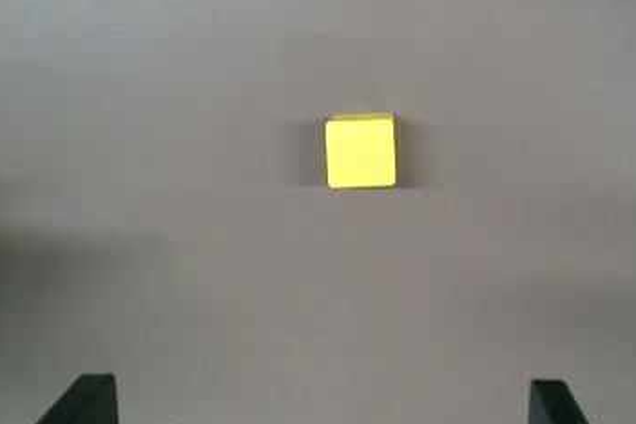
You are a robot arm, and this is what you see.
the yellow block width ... 0.049 metres
